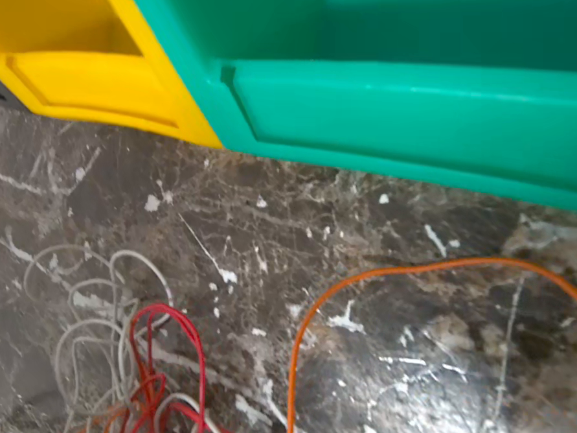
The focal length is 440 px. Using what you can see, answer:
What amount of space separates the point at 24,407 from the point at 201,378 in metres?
0.192

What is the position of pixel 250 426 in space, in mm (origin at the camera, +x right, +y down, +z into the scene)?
(-15, 82, 178)

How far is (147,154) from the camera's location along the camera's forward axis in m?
0.212

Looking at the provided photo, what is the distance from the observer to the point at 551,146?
0.078 metres

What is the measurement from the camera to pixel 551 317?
0.364ft

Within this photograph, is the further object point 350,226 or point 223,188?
point 223,188

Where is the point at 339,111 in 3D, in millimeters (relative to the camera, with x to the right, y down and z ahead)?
(12, -22, 100)

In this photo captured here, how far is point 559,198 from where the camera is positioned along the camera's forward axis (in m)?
0.082

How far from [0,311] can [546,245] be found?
35.1 cm

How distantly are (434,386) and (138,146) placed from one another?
0.166 m

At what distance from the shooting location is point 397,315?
0.138 metres

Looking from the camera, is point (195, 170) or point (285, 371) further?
point (195, 170)

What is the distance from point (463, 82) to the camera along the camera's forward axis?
0.081 metres

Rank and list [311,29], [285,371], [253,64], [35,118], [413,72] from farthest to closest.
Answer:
[35,118]
[285,371]
[311,29]
[253,64]
[413,72]

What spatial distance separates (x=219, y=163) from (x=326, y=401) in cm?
9.8

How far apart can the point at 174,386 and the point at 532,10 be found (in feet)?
0.640

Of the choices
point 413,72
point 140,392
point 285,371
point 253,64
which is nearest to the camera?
point 413,72

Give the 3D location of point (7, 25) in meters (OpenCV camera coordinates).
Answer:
(-0.110, -0.069, 0.184)

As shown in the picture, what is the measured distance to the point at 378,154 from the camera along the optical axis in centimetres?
10.2

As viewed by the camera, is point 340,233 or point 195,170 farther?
point 195,170

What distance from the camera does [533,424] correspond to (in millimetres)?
114

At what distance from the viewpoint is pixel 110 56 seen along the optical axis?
147 millimetres

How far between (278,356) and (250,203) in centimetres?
5.7
